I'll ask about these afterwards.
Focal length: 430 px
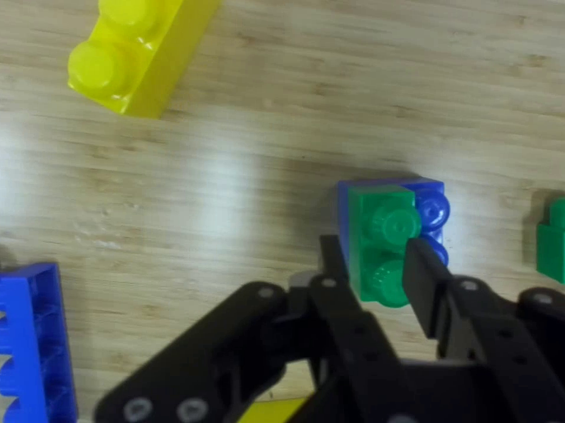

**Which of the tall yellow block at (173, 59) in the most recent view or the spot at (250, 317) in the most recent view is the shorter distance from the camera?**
the spot at (250, 317) in the most recent view

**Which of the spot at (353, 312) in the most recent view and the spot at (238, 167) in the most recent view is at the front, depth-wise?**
the spot at (353, 312) in the most recent view

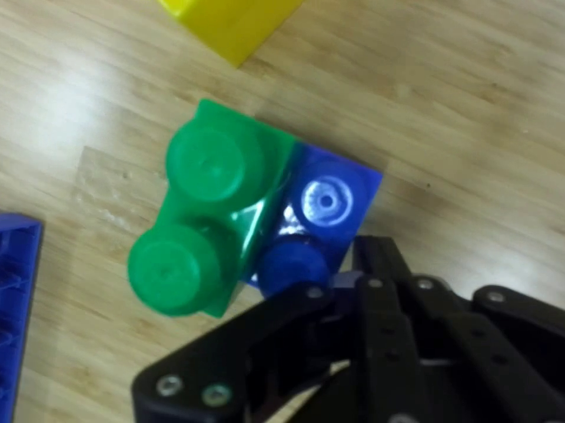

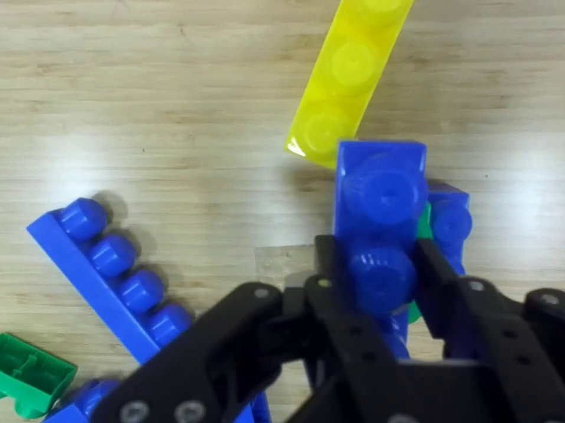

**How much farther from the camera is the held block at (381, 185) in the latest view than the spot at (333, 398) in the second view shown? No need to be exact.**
6 centimetres

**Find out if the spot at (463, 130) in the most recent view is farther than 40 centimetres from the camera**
no

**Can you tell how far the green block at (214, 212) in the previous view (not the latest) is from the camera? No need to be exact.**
approx. 14 centimetres

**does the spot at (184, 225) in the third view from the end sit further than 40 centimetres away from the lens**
no

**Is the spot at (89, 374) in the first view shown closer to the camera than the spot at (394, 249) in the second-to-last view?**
no

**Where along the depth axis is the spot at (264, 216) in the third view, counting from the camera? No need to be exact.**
approx. 31 centimetres

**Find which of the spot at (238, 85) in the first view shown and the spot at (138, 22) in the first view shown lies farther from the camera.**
the spot at (238, 85) in the first view shown

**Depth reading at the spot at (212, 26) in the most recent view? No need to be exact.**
approx. 28 centimetres

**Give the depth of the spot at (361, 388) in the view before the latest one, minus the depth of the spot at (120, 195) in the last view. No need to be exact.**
-23 centimetres

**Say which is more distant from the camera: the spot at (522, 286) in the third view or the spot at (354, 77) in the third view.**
the spot at (522, 286) in the third view

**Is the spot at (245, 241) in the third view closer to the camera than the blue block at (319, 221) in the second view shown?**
no

